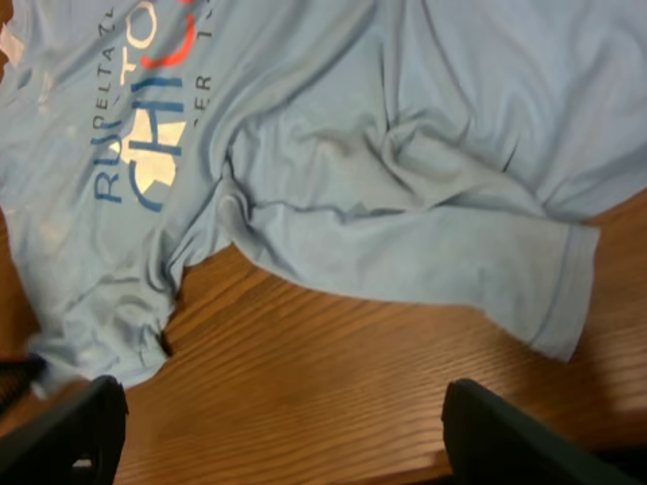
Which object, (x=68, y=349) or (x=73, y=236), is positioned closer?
(x=73, y=236)

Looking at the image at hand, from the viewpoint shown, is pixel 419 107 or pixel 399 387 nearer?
pixel 419 107

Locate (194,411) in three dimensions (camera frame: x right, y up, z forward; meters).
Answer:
(-0.123, -0.162, 0.408)

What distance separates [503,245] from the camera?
287mm

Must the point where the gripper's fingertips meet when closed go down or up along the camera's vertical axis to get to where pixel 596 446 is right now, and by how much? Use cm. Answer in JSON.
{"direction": "down", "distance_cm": 8.9}

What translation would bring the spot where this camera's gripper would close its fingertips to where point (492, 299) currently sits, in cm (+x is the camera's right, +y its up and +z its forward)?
(11.8, -0.3, 20.1)

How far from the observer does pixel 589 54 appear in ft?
0.857

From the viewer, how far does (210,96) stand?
34.4 centimetres

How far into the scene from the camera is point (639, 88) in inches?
10.12

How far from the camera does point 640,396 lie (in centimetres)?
28.4

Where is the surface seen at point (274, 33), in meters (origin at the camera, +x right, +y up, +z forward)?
(-0.036, 0.154, 0.318)

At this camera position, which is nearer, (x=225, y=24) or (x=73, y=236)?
(x=225, y=24)

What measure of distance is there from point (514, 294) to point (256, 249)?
0.613 feet

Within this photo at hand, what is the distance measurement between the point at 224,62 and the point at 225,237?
0.139 meters

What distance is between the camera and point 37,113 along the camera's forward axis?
1.343 ft

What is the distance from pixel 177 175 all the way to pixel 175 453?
0.277 m

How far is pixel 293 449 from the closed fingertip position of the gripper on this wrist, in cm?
31.8

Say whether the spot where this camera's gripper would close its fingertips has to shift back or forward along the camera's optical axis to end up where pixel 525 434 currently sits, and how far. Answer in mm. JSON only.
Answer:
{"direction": "back", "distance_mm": 25}

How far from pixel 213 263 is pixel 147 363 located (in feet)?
0.444

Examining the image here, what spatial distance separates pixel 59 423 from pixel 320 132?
27.9 cm

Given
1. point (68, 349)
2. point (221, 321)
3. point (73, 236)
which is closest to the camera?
point (221, 321)

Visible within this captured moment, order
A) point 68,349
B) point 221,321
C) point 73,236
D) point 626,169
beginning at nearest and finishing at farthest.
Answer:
point 626,169 → point 221,321 → point 73,236 → point 68,349

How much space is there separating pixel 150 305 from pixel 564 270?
0.336 m

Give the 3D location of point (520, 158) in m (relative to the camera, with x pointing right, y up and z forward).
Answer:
(0.122, 0.052, 0.283)

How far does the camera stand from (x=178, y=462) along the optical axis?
427mm

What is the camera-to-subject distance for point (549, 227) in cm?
27.4

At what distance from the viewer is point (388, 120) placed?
0.997 feet
